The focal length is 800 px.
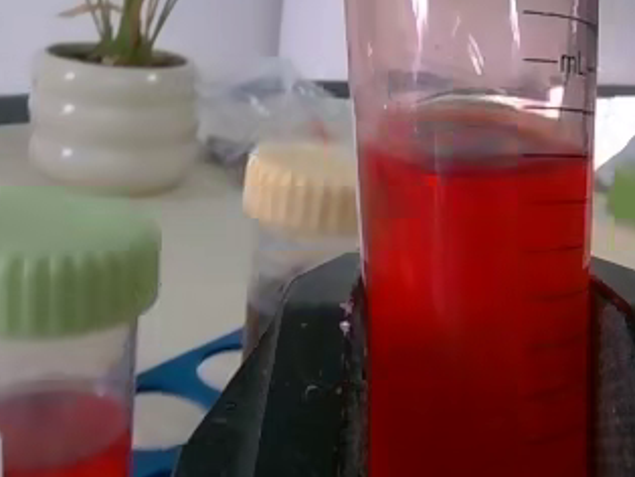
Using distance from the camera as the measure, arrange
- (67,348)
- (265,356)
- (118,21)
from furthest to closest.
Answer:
(118,21) > (67,348) > (265,356)

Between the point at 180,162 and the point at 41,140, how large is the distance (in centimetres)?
8.3

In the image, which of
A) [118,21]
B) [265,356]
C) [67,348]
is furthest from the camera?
[118,21]

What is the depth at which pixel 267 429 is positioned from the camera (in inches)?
2.52

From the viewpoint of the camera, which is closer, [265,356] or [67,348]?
[265,356]

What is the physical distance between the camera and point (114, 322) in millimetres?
129

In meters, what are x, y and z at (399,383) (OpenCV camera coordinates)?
(0.009, 0.016, 0.087)

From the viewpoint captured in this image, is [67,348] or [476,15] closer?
[476,15]

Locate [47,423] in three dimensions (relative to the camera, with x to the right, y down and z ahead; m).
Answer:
(-0.043, 0.029, 0.131)

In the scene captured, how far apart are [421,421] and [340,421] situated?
0.02m

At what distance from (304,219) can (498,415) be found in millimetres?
94

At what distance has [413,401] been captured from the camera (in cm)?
8.6

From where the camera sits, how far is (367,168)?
89 mm

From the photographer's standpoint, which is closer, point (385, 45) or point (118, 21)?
point (385, 45)

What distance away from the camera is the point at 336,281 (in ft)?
0.29

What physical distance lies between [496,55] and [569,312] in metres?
0.03

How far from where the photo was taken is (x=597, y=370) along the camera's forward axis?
0.08m

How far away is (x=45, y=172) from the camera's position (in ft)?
1.63

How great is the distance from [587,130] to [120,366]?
87 millimetres

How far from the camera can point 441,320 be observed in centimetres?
8.3

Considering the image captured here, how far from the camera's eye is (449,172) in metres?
0.08

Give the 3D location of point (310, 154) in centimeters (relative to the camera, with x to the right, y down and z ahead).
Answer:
(-0.1, -1.9, 18.4)
